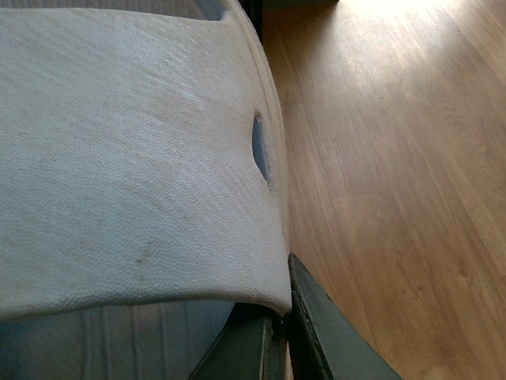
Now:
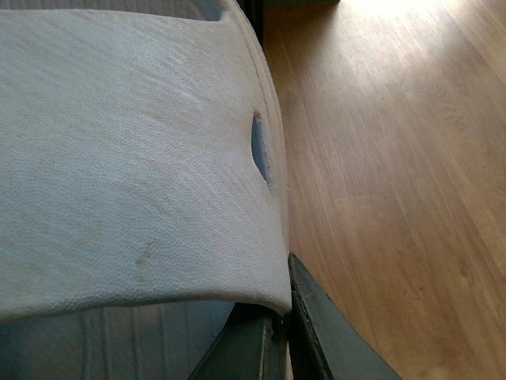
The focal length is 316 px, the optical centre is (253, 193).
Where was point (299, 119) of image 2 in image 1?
[298, 119]
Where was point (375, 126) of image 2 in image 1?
[374, 126]
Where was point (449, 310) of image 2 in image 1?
[448, 310]
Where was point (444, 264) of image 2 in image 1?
[443, 264]
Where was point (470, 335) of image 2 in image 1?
[468, 334]
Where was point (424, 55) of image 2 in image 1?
[424, 55]
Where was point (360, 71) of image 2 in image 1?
[359, 71]
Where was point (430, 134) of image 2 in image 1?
[429, 134]
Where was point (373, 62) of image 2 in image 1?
[372, 62]
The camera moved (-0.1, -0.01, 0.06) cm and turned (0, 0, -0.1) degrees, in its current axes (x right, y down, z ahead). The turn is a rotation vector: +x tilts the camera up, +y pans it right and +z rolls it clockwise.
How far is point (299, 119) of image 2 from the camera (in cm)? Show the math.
In image 1: (298, 119)
Lens distortion: small
Without the rotation = (298, 119) rotated by (0, 0, 0.1) degrees = (298, 119)
Disparity in x = 298 - 299 = -1 px, too small to triangulate
Estimated depth ≈ 64.8 cm
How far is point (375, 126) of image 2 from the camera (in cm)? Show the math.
In image 1: (374, 126)
Lens distortion: small
Without the rotation = (374, 126) rotated by (0, 0, 0.1) degrees = (374, 126)
Disparity in x = 374 - 375 = -1 px, too small to triangulate
Estimated depth ≈ 63.0 cm
